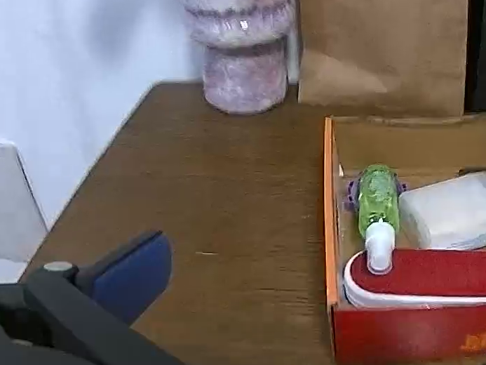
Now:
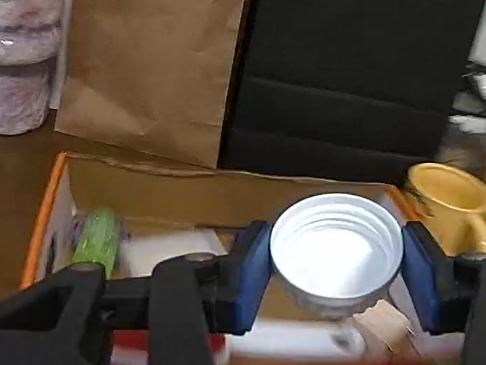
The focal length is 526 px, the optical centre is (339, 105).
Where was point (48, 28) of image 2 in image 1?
[281, 5]
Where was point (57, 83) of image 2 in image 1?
[292, 58]
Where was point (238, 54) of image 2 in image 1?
[470, 3]
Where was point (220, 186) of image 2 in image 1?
[482, 129]
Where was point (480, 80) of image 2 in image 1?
out of view
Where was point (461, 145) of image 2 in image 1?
out of view
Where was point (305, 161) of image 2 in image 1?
out of view
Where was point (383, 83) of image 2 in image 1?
out of view
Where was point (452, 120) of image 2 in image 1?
out of view
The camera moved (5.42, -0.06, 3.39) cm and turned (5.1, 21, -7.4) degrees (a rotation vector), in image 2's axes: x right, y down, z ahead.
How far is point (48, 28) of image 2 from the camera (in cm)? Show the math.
Same point in image 1: (281, 5)
Lens distortion: too large to triangulate
Depth: about 50.8 cm
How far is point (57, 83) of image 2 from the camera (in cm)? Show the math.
Same point in image 1: (292, 58)
Lens distortion: too large to triangulate
Depth: about 59.6 cm
